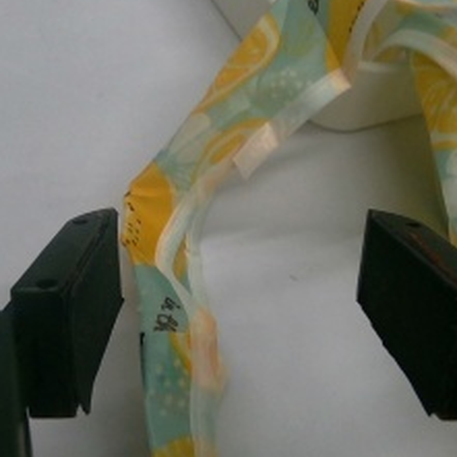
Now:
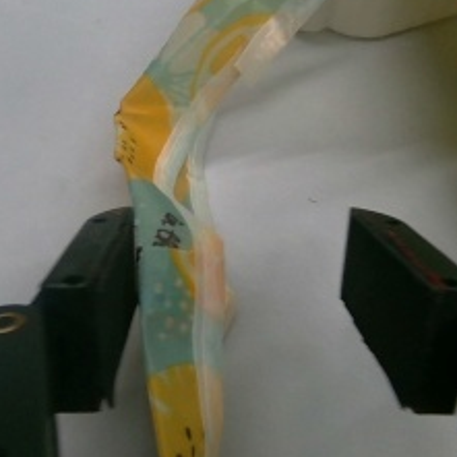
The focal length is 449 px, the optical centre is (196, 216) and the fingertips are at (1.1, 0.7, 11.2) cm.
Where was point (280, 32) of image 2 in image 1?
[273, 135]
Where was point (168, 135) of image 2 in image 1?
[170, 215]
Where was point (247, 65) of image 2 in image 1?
[243, 160]
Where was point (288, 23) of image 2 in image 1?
[281, 129]
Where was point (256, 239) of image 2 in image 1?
[245, 313]
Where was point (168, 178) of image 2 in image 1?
[168, 255]
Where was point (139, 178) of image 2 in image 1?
[142, 264]
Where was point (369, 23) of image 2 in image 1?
[343, 121]
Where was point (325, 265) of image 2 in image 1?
[306, 339]
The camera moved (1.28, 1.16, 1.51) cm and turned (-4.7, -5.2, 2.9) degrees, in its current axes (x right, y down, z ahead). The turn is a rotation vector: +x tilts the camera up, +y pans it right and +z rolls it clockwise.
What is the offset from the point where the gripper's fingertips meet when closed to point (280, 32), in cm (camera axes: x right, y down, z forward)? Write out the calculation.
Same point in image 1: (273, 135)
Lens distortion: small
Corrected for the turn = (273, 135) rotated by (4.7, 5.2, -2.9) degrees = (312, 89)
Disparity in y = 89 − 32 = 57 px
Pixels from centre = 89 − 216 = -127 px
Depth = (focal length × move down − pixels from centre × move ahead) / disparity = (449 × 1.16 − (-127) × 1.51) / 57 = (520.84 − (-191.77)) / 57 = 712.61 / 57 = 12.5 cm
Right of the camera = (x − centre x) × depth / focal length = (280 − 196) × 12.5 / 449 = 2.3 cm
Down from the camera = (y − centre y) × depth / focal length = (32 − 216) × 12.5 / 449 = -5.1 cm
Offset = (right, down, depth) − fingertips = (2.3, -5.1, 12.5) − (1.1, 0.7, 11.2) = (1.2, -5.8, 1.3) cm
Between the fingers? no
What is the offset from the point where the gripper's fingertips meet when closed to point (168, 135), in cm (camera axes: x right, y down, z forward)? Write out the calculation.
Same point in image 1: (170, 215)
Lens distortion: small
Corrected for the turn = (170, 215) rotated by (4.7, 5.2, -2.9) degrees = (210, 178)
Disparity in y = 178 − 135 = 43 px
Pixels from centre = 178 − 216 = -38 px
Depth = (focal length × move down − pixels from centre × move ahead) / disparity = (449 × 1.16 − (-38) × 1.51) / 43 = (520.84 − (-57.38)) / 43 = 578.22 / 43 = 13.4 cm
Right of the camera = (x − centre x) × depth / focal length = (168 − 196) × 13.4 / 449 = -0.8 cm
Down from the camera = (y − centre y) × depth / focal length = (135 − 216) × 13.4 / 449 = -2.4 cm
Offset = (right, down, depth) − fingertips = (-0.8, -2.4, 13.4) − (1.1, 0.7, 11.2) = (-1.9, -3.1, 2.2) cm
Between the fingers? no
